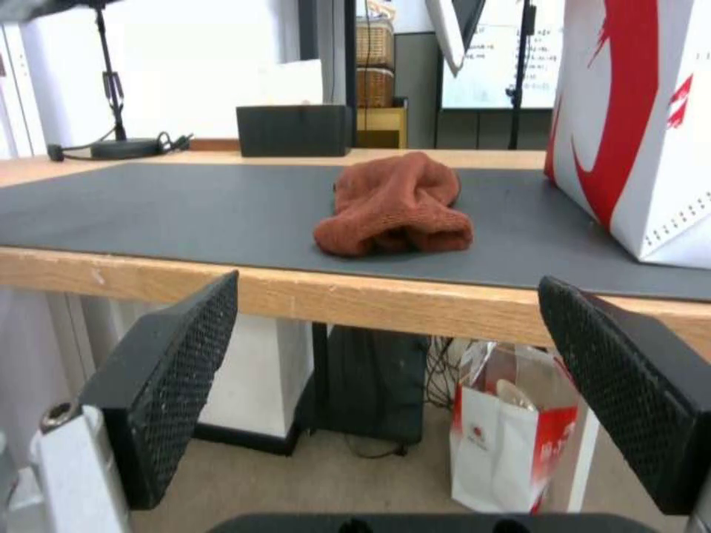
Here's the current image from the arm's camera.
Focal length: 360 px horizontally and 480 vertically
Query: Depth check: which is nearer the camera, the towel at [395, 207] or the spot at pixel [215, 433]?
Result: The towel at [395, 207], I think.
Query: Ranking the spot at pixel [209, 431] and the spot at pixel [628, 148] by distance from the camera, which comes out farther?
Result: The spot at pixel [209, 431] lies farther out.
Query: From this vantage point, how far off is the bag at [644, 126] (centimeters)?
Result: The camera is 24 centimeters from the bag at [644, 126].
